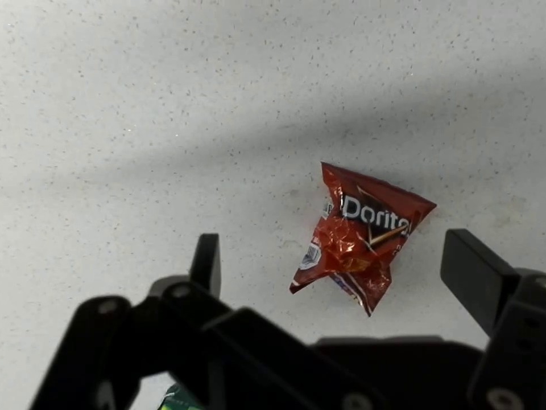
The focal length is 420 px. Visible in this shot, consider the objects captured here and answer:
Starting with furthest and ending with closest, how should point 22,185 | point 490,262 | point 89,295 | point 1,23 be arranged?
point 89,295 → point 22,185 → point 1,23 → point 490,262

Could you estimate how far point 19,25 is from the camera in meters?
0.36

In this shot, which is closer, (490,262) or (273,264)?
(490,262)

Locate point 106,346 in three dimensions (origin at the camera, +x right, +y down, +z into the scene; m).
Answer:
(-0.038, 0.032, 0.093)

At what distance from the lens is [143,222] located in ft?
1.46

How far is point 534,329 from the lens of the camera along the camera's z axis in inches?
3.70

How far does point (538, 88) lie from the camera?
0.42 metres

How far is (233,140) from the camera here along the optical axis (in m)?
0.42

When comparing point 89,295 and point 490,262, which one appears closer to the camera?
point 490,262

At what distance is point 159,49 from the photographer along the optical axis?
1.245 ft

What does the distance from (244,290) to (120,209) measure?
0.548 feet

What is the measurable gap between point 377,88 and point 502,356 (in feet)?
1.17

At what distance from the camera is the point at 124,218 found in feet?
1.45

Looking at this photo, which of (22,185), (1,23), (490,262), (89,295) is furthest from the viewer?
(89,295)

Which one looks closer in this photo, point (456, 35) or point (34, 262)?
point (456, 35)

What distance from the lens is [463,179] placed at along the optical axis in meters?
0.45

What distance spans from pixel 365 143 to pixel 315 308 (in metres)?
0.21

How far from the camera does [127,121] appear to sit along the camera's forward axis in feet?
1.32

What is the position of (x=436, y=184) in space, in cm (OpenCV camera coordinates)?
(17.2, -2.1, 45.0)

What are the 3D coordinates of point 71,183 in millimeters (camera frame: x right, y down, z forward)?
(-209, -22, 423)

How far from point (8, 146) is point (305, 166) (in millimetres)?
299

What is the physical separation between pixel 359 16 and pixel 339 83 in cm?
6.0

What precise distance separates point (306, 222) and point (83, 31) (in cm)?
28.6
